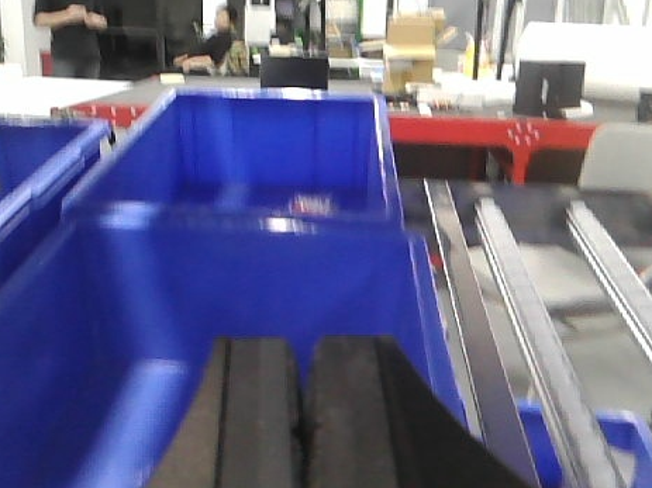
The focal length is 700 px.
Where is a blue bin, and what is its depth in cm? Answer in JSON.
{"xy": [292, 152], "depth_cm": 111.1}
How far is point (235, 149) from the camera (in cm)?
111.8
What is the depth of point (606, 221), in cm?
114.3
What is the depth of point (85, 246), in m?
0.676
